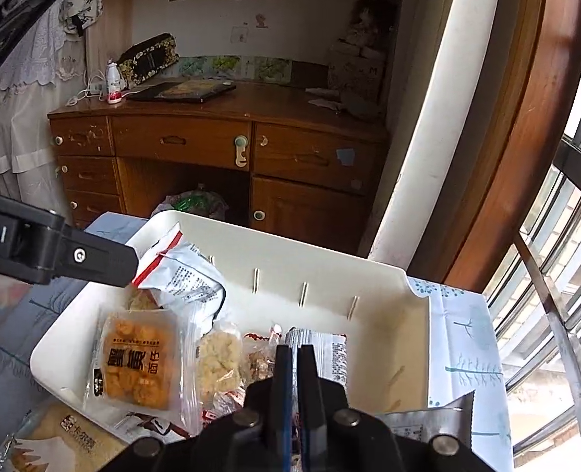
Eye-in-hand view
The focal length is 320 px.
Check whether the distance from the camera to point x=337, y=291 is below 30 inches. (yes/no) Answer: Yes.
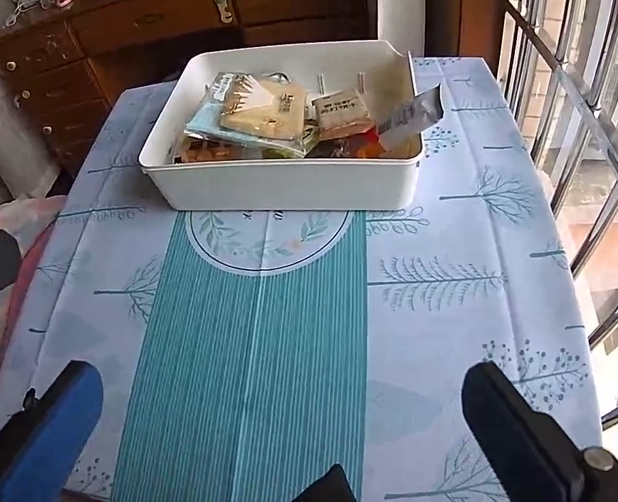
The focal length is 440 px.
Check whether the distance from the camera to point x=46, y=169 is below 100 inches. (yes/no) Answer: Yes.
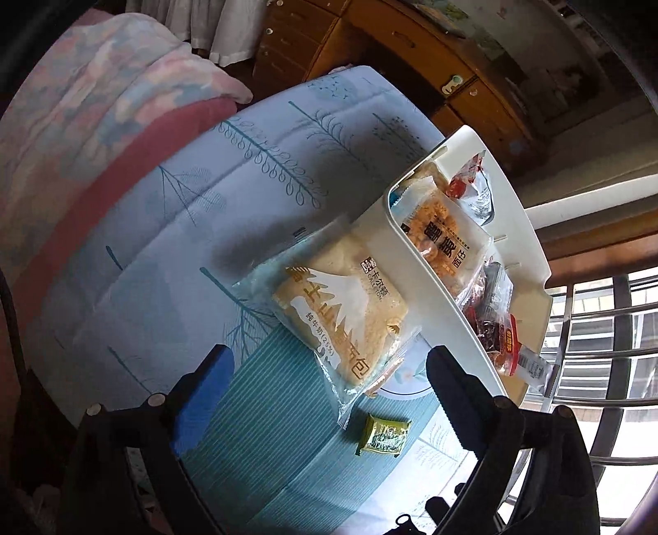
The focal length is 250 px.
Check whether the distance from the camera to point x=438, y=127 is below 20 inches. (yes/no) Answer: No.
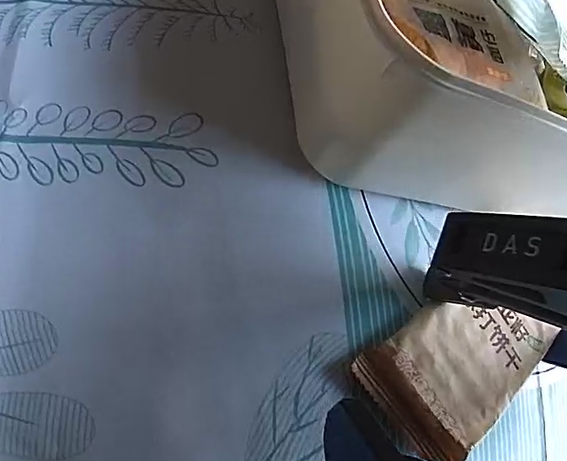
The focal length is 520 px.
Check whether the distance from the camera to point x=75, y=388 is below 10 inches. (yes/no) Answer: Yes.
